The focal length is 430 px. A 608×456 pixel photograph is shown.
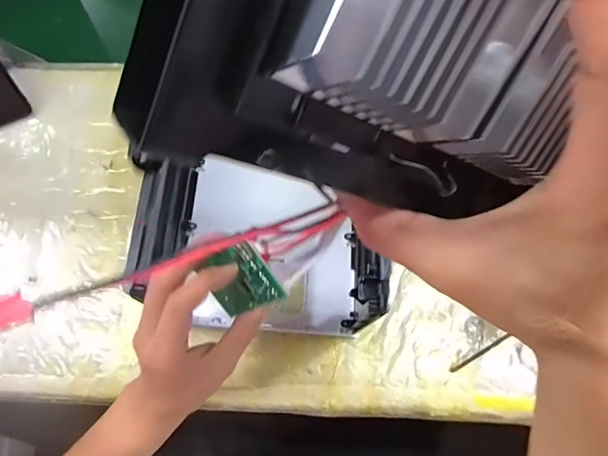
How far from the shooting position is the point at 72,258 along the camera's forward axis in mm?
470

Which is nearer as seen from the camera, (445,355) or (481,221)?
(481,221)

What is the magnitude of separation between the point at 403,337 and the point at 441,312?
0.163 ft

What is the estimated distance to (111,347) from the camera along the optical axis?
0.433m

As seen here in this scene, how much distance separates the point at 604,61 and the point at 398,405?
392 millimetres

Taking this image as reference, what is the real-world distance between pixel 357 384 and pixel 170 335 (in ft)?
0.720

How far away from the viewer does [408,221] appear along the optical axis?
0.171 metres

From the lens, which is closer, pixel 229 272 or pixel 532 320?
pixel 532 320

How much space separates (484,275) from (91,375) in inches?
15.92

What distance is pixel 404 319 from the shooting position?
46.3cm

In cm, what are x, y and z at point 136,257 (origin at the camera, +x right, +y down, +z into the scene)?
(-13.4, 2.4, 33.9)

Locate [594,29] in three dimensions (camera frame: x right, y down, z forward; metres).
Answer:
(0.067, -0.046, 0.105)

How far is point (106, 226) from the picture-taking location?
490 millimetres

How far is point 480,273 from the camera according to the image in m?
0.164

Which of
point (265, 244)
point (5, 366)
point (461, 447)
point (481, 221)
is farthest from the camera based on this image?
point (461, 447)

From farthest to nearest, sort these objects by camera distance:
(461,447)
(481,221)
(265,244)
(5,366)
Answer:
(461,447) > (5,366) > (265,244) > (481,221)

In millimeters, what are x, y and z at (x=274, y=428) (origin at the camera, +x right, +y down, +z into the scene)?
(-40, 267, 575)

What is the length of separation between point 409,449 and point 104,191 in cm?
54.6

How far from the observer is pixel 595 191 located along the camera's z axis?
0.432ft

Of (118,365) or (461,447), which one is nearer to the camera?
(118,365)

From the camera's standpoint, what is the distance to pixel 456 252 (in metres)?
0.165

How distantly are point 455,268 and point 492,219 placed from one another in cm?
2.2

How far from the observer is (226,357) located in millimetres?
332
